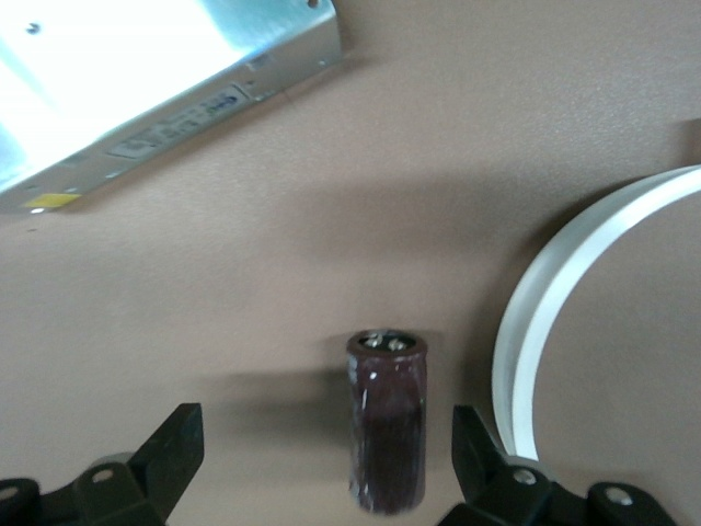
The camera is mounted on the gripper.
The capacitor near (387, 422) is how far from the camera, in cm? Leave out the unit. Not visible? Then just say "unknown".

14.9

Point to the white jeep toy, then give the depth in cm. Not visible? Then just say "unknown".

unknown

